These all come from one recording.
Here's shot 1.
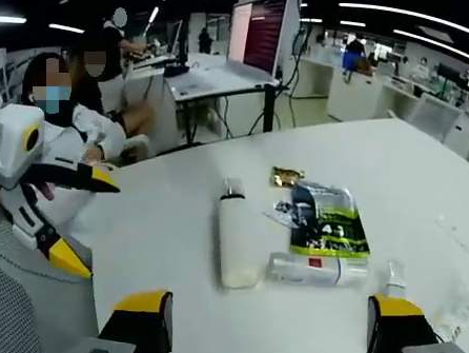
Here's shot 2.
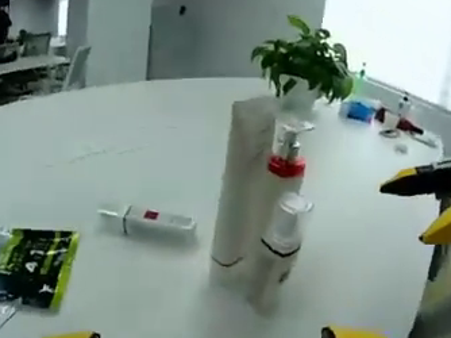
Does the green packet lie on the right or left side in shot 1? right
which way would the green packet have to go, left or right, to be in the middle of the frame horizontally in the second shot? right
